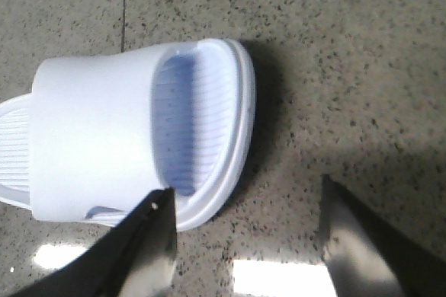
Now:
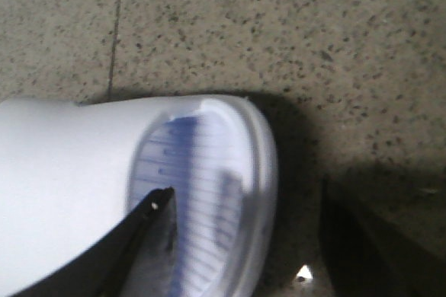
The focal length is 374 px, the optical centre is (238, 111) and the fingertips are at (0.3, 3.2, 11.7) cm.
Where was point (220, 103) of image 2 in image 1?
[212, 40]
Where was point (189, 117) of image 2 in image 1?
[189, 54]
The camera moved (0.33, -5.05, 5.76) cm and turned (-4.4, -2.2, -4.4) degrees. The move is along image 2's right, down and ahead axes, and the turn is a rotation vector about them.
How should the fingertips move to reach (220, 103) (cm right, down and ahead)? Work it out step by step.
In image 1: (212, 40)
Lens distortion: small
With the camera's turn undone = (212, 40) rotated by (4.4, 2.2, 4.4) degrees = (233, 9)
Disparity in y = 9 - 103 = -94 px
Pixels from centre = 9 - 111 = -102 px
Depth = (focal length * move down - pixels from centre * move ahead) / disparity = (374 * (-5.05) - (-102) * 5.76) / (-94) = (-1888.7 - (-587.52)) / (-94) = -1301.18 / (-94) = 13.8 cm
Right of the camera = (x - centre x) * depth / focal length = (220 - 238) * 13.8 / 374 = -0.7 cm
Down from the camera = (y - centre y) * depth / focal length = (103 - 111) * 13.8 / 374 = -0.3 cm
From the fingertips = (right, down, depth) - fingertips = (-0.7, -0.3, 13.8) - (0.3, 3.2, 11.7) = (-1.0, -3.5, 2.1) cm
Between the fingers? no
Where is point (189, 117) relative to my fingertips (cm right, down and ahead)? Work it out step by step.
In image 1: (189, 54)
Lens distortion: small
With the camera's turn undone = (189, 54) rotated by (4.4, 2.2, 4.4) degrees = (209, 21)
Disparity in y = 21 - 117 = -96 px
Pixels from centre = 21 - 111 = -90 px
Depth = (focal length * move down - pixels from centre * move ahead) / disparity = (374 * (-5.05) - (-90) * 5.76) / (-96) = (-1888.7 - (-518.4)) / (-96) = -1370.3 / (-96) = 14.3 cm
Right of the camera = (x - centre x) * depth / focal length = (189 - 238) * 14.3 / 374 = -1.9 cm
Down from the camera = (y - centre y) * depth / focal length = (117 - 111) * 14.3 / 374 = 0.2 cm
From the fingertips = (right, down, depth) - fingertips = (-1.9, 0.2, 14.3) - (0.3, 3.2, 11.7) = (-2.2, -3.0, 2.6) cm
Between the fingers? no
